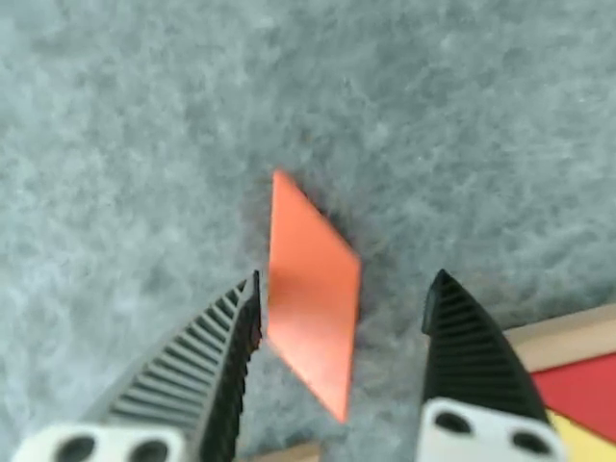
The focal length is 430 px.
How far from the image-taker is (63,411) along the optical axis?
0.452ft

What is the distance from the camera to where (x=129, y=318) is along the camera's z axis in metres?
0.132

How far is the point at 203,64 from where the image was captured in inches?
4.64

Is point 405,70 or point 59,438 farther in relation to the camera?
point 405,70

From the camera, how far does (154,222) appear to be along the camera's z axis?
0.415ft

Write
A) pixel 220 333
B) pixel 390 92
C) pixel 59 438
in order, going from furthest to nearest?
pixel 390 92
pixel 220 333
pixel 59 438

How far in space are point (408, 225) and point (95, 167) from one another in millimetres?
91

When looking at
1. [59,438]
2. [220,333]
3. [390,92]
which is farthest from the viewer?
[390,92]

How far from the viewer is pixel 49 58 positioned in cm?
11.8

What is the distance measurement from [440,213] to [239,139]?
0.061m

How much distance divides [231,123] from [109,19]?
0.042 metres

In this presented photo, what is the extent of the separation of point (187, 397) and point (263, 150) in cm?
6.8

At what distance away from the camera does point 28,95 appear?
12.0cm

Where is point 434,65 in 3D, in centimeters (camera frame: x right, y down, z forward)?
(3.4, -4.4, 11.7)

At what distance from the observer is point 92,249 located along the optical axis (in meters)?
0.128

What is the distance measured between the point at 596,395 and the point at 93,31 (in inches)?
6.80

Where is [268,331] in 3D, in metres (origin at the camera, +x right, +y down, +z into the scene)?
(-0.011, 0.029, 0.125)

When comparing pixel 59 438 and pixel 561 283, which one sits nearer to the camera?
pixel 59 438

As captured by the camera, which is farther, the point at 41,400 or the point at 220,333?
the point at 41,400

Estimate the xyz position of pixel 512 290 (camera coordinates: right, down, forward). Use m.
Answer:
(0.061, 0.017, 0.128)

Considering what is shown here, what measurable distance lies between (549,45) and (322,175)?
69 millimetres

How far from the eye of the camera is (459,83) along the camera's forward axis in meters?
0.118

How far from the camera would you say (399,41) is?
0.381 ft
